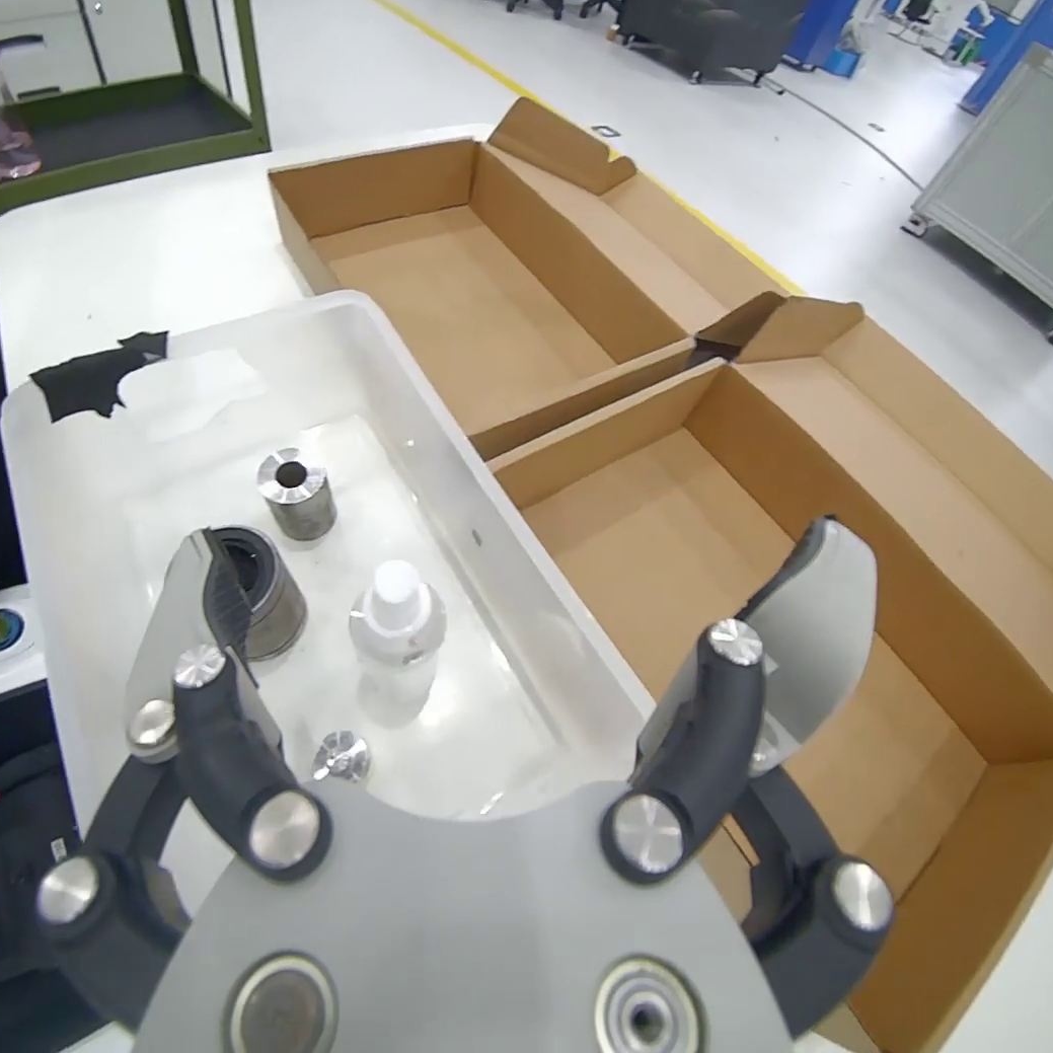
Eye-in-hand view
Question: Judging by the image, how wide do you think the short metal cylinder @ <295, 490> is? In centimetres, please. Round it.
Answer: 4 centimetres

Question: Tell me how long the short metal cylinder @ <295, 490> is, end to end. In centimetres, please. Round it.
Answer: 6 centimetres

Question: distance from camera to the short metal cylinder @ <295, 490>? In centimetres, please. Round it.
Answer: 27 centimetres

